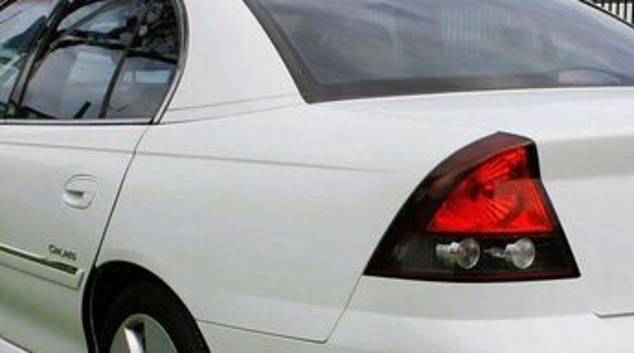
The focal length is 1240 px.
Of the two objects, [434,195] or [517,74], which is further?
[517,74]

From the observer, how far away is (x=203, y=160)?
314 cm

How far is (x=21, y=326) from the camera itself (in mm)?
4029

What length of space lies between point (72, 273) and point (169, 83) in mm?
610

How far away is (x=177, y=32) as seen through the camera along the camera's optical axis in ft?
11.7

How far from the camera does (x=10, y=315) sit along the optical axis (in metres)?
4.09

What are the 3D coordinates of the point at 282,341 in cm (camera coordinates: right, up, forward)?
(-8, -37, 280)

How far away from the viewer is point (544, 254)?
2566mm

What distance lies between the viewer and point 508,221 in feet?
8.40

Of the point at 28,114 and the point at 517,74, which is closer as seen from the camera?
the point at 517,74

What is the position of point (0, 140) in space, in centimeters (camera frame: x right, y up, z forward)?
(-103, 12, 415)

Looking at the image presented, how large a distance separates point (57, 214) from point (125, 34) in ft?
2.01

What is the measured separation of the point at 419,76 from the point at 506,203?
0.76m

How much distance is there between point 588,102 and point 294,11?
0.87 metres

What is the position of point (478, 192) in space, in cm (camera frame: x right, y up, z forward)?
(34, -3, 257)

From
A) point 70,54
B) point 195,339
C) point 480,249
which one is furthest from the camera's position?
point 70,54

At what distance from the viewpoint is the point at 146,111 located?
140 inches

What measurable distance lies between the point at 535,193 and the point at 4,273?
81.6 inches

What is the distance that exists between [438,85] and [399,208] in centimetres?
68

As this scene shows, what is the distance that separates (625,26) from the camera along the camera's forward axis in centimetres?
415

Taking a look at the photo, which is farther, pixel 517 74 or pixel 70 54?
pixel 70 54

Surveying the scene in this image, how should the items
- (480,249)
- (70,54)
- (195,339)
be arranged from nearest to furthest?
(480,249) → (195,339) → (70,54)

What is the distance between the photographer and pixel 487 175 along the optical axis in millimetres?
2570
